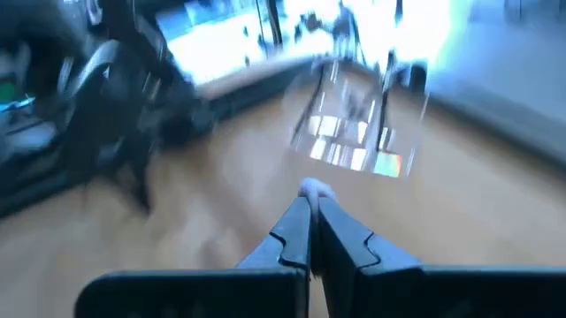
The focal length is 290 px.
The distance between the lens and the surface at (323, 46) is 64.7cm.
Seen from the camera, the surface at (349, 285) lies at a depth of 6.4cm.
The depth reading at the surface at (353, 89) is 52.0cm.
